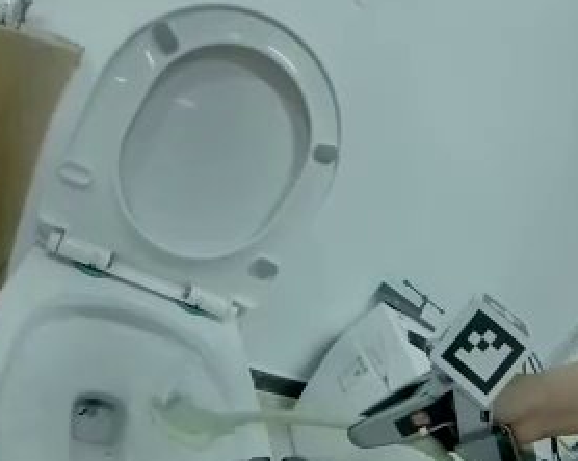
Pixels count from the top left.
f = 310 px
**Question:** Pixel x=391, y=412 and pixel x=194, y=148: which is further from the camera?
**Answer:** pixel x=194, y=148

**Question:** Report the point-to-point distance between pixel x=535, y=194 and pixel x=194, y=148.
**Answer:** 1.212 m

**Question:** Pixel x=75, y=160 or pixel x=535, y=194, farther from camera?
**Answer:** pixel x=535, y=194

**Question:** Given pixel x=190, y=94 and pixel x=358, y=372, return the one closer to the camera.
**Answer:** pixel x=190, y=94

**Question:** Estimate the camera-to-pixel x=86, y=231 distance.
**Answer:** 0.386 m

